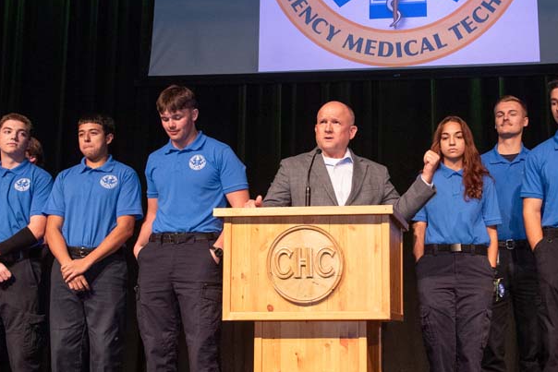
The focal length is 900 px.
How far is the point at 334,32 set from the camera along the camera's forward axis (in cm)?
573

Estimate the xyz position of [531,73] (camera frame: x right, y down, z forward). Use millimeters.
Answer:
(1549, -691, 5440)

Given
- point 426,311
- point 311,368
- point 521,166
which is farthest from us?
point 521,166

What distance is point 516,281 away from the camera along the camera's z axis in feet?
14.6

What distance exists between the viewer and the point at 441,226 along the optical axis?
151 inches

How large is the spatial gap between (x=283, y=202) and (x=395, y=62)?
2.36m

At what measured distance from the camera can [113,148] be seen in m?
6.55

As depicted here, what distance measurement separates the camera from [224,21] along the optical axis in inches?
235

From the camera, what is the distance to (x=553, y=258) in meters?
3.85

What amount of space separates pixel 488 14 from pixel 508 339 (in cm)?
212

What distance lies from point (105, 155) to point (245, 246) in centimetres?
134

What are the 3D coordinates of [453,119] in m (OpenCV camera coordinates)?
(0.77, -0.29, 3.96)

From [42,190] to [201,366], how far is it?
1.20 metres

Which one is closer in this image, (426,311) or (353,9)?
(426,311)

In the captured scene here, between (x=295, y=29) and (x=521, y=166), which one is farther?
(x=295, y=29)

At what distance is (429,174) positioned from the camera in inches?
126

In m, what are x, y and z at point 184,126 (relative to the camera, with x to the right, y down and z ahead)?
(-0.42, -0.26, 4.05)

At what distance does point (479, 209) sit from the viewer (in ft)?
12.6

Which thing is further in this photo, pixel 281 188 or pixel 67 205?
pixel 67 205

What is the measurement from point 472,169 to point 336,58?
2030mm

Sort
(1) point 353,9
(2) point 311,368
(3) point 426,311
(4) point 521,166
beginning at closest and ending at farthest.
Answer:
(2) point 311,368, (3) point 426,311, (4) point 521,166, (1) point 353,9

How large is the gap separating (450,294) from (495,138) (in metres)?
2.39

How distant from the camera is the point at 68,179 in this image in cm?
425
